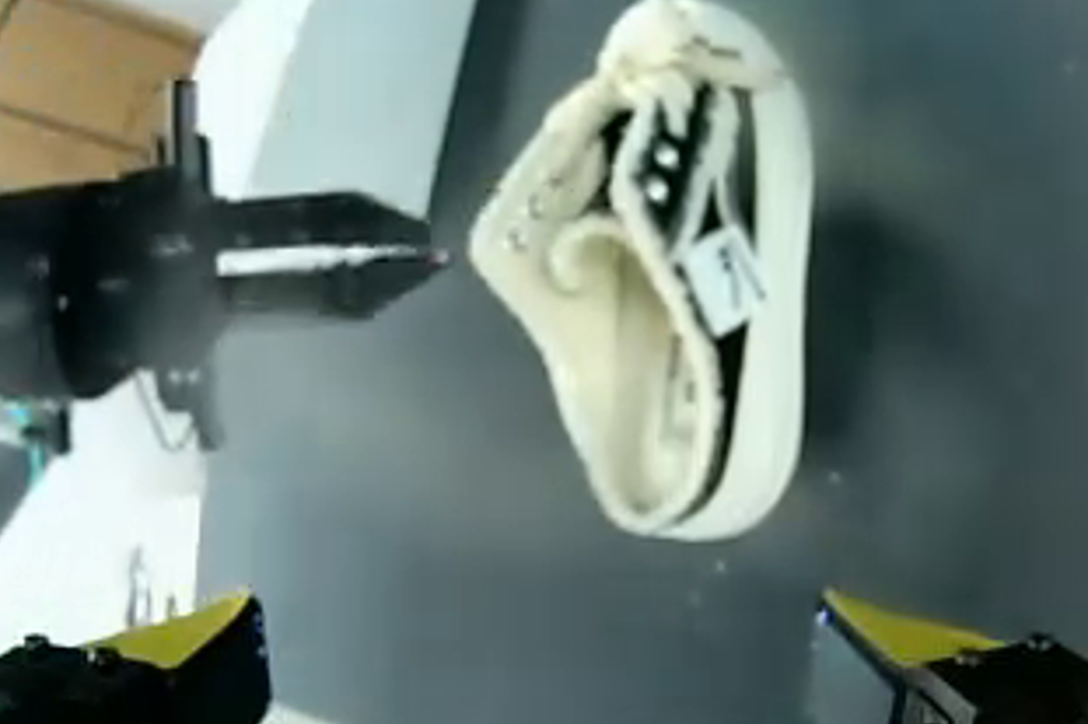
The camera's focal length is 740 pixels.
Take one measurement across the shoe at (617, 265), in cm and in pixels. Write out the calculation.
True size ~ 13.1 cm
Edge pixels: (474, 265), (806, 265)
Apparent size = 806 - 474 = 332 px
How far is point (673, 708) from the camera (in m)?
0.291
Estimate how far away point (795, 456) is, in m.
0.282
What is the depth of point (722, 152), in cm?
27.5
